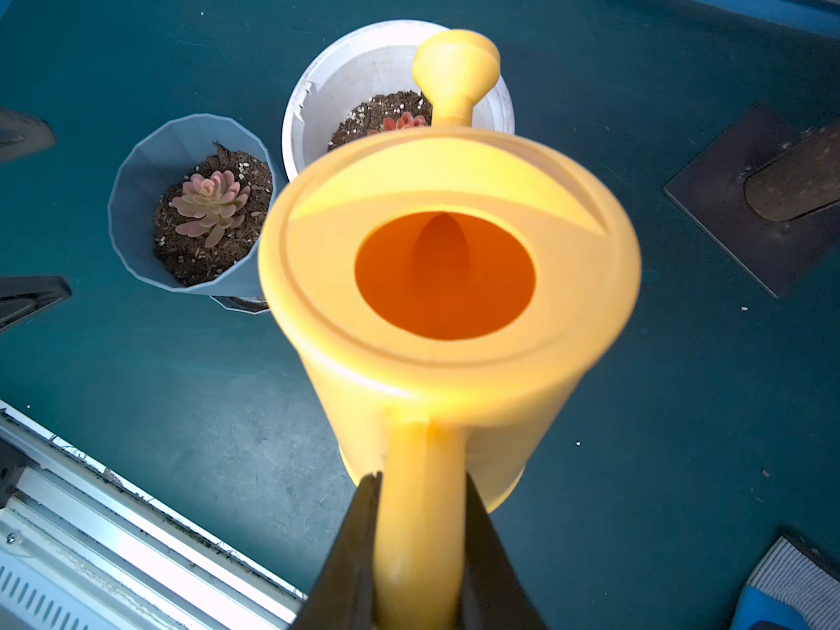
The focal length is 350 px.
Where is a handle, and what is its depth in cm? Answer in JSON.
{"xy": [420, 510], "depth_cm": 5.5}
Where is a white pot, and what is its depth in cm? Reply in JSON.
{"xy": [361, 69], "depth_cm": 29.3}
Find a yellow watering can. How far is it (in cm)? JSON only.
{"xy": [515, 311], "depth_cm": 7.8}
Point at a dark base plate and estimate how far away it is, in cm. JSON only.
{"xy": [777, 250], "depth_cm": 36.3}
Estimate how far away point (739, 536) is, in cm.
32.5
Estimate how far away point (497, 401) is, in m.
0.062
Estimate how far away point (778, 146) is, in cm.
38.3
